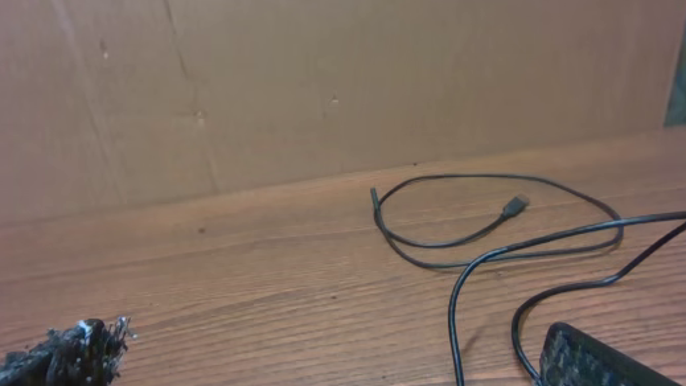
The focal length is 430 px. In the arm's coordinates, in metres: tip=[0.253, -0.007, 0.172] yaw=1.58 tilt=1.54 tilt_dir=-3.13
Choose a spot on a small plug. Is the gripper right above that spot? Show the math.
Small plug: pixel (518, 202)
Spot straight below the gripper: below the picture
Error right in the picture ≈ 0.176 m
Error up in the picture ≈ 0.347 m
Picture right, in the arm's axes = (cos(yaw), sin(yaw)) = (cos(1.58), sin(1.58)) = (-0.009, 1.000)
Picture up, in the arm's axes = (-sin(yaw), cos(yaw)) = (-1.000, -0.009)
Move = error right · picture right + error up · picture up = 0.176 · (-0.009, 1.000) + 0.347 · (-1.000, -0.009) = (-0.349, 0.173) m
Target = tip + move = (0.253, -0.007) + (-0.349, 0.173) = (-0.096, 0.166) m
Length of the move = √((-0.349)² + 0.173²) = 0.390 m
Lined up (within 0.02 m)? 0.390 ≥ 0.02, so no
